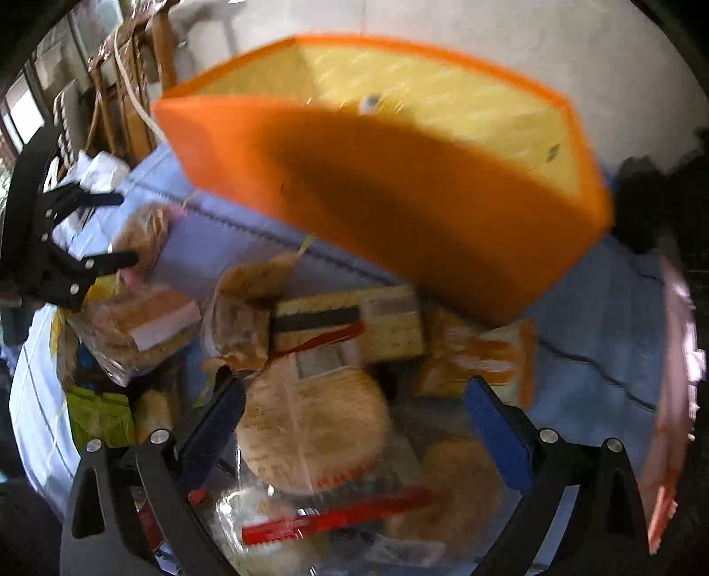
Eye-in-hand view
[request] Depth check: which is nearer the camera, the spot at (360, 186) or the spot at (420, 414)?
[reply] the spot at (360, 186)
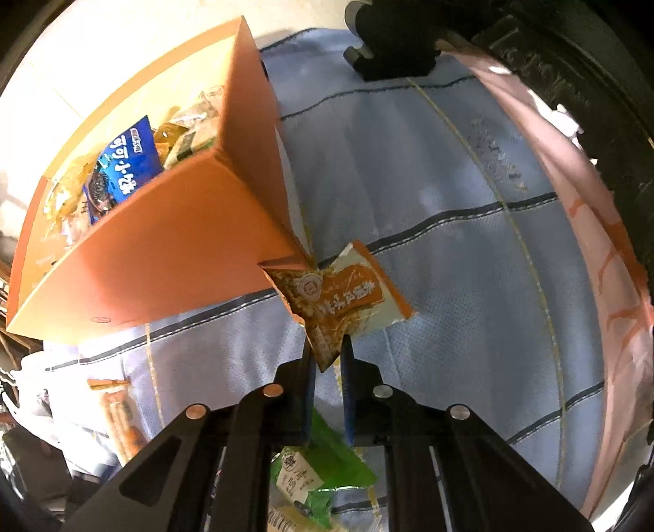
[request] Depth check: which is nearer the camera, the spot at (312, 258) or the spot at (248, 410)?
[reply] the spot at (248, 410)
